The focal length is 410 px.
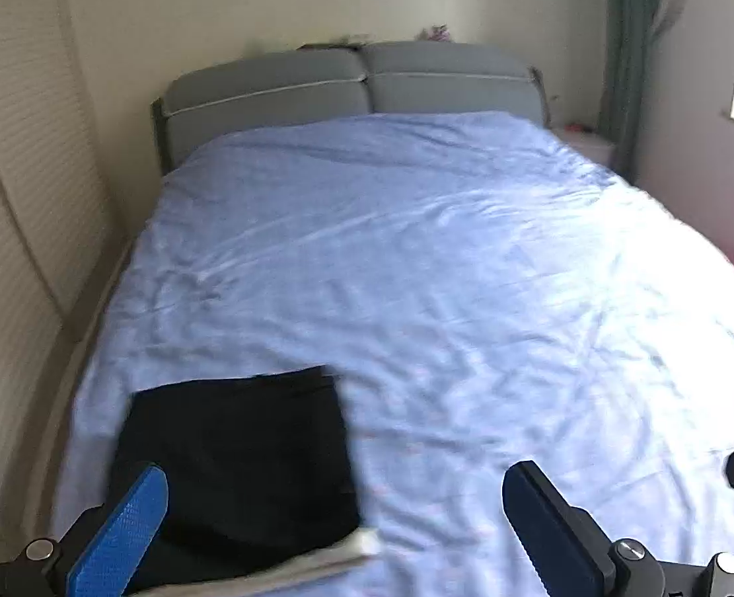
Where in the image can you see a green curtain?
[627,13]

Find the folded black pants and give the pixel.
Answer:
(241,463)

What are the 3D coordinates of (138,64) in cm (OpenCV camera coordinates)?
(-106.6, -118.9, 152.5)

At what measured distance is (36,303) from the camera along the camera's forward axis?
3.581 feet

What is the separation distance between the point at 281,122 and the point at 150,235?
0.796m

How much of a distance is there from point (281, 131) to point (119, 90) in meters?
0.983

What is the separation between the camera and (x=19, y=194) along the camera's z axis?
3.351ft

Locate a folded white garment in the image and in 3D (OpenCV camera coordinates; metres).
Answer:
(248,582), at (-0.125, 0.302, 0.347)

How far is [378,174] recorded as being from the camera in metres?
1.209

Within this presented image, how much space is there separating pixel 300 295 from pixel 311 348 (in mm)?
146

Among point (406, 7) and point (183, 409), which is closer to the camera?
point (183, 409)

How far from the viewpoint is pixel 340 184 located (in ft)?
3.834

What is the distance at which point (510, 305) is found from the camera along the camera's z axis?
2.300ft

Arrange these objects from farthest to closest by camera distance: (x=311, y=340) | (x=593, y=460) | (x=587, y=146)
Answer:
(x=587, y=146) → (x=311, y=340) → (x=593, y=460)

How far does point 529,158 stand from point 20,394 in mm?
1902

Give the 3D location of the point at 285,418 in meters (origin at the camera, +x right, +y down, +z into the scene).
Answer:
(-0.093, 0.137, 0.446)

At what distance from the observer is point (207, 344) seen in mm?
660

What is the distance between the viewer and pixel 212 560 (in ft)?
1.047

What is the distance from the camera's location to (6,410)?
826 mm

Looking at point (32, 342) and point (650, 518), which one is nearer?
point (650, 518)
